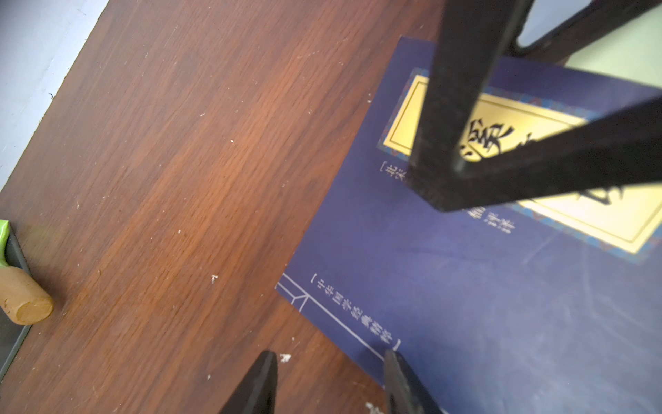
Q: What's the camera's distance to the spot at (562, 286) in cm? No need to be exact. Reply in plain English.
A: Approximately 8 cm.
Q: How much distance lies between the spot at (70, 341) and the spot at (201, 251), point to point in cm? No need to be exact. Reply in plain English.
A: About 15 cm.
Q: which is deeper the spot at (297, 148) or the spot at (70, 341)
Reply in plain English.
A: That's the spot at (70, 341).
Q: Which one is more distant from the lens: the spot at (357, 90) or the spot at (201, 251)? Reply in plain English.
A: The spot at (201, 251), by depth.
